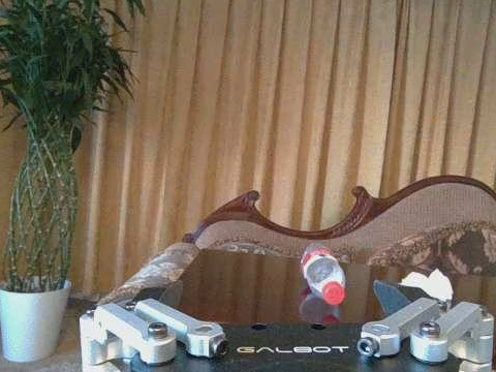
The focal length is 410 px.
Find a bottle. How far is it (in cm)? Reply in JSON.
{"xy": [322, 272], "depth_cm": 66.4}
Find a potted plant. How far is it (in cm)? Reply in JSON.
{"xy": [56, 64], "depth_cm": 187.8}
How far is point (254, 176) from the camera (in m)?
2.67
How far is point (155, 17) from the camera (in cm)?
260.8
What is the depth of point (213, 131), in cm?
265.5
